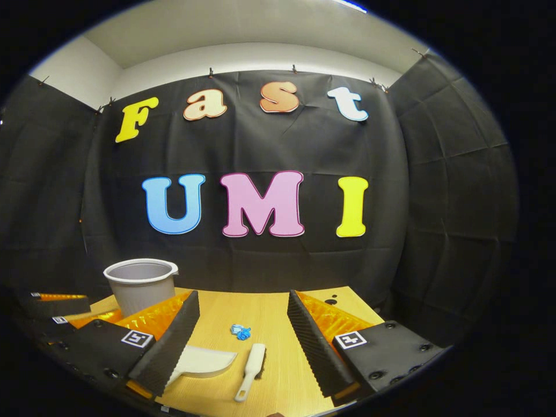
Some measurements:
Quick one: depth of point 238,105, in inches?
31.9
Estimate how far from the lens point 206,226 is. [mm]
767
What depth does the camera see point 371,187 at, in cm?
81.6
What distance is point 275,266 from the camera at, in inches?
30.6
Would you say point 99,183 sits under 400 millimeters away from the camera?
No.
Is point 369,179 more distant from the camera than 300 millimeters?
Yes.
